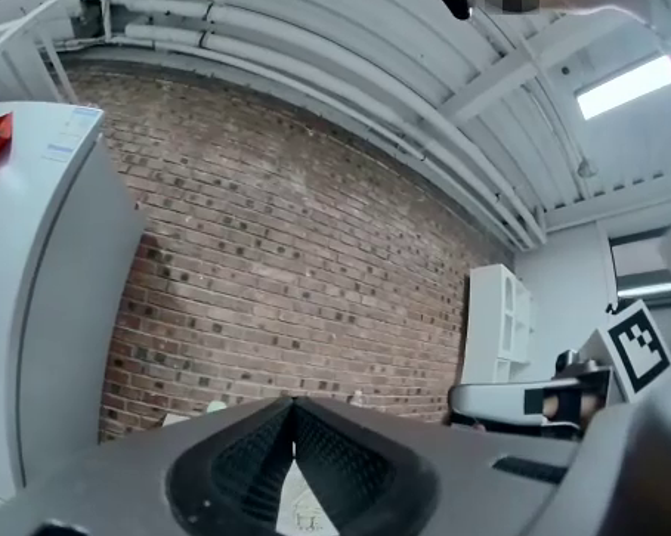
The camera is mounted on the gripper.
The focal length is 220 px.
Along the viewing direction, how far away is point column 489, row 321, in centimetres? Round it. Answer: 146 centimetres.
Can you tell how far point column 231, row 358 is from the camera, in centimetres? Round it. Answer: 80 centimetres.
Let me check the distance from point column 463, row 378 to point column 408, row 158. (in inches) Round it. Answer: 64 inches.
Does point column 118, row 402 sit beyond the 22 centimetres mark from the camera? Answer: Yes.
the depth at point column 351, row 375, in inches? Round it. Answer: 42 inches.
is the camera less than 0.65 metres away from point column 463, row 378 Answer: No.
